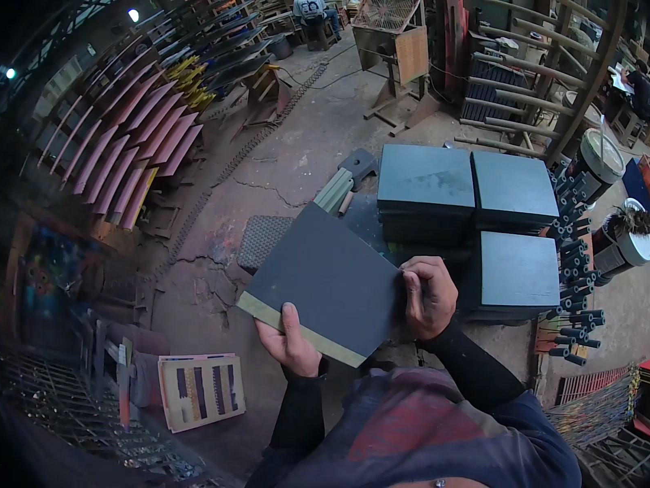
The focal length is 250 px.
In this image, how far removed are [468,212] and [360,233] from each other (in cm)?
35.9

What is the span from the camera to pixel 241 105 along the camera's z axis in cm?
312.8

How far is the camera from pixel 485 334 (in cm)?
118.1

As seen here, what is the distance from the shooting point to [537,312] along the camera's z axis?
0.43 metres

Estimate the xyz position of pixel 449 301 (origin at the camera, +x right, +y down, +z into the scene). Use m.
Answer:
(0.149, 0.070, 0.269)

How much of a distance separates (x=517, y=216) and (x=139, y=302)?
3036mm

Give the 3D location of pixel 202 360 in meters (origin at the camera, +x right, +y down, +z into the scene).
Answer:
(-0.776, 0.723, 1.307)

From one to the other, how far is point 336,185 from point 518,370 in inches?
57.85

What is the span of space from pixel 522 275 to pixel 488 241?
0.11m

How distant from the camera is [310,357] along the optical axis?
28.5 centimetres

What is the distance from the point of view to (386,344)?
1269 millimetres

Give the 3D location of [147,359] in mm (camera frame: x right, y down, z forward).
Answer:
(-1001, 638, 1017)

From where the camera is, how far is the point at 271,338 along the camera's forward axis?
292 millimetres

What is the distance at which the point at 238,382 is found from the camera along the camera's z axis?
1.51 meters

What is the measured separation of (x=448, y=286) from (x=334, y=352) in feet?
0.59

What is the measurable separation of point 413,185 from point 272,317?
0.38 meters

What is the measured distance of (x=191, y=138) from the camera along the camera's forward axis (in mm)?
2130

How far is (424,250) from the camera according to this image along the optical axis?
67.9cm
